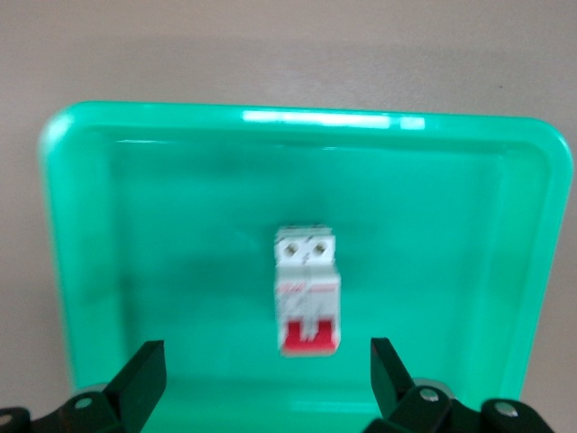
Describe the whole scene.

A shiny green plastic tray with rounded corners sits on a plain beige-grey surface. A single white circuit breaker with a red part at its lower end lies inside it. Two black gripper fingers reach in from the bottom edge of the view.

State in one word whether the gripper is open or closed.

Open

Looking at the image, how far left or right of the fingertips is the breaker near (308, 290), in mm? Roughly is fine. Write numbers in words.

right: twenty-one millimetres

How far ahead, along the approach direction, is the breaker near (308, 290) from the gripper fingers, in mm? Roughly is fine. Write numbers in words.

thirty-six millimetres

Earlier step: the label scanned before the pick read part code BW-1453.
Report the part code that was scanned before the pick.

The scanned part code was BW-1453.

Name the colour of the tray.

The tray is green.

